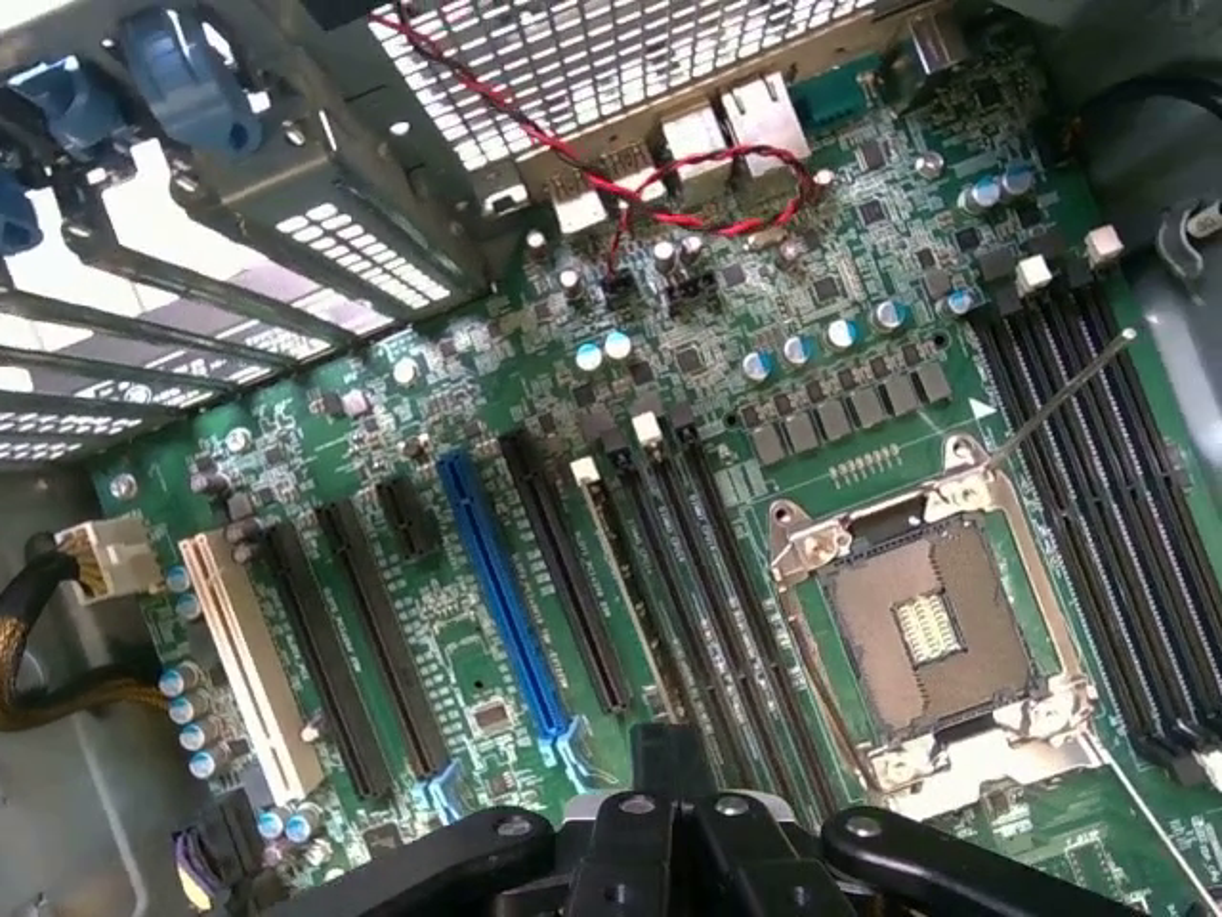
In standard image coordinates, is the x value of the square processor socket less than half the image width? no
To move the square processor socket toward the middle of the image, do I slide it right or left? left
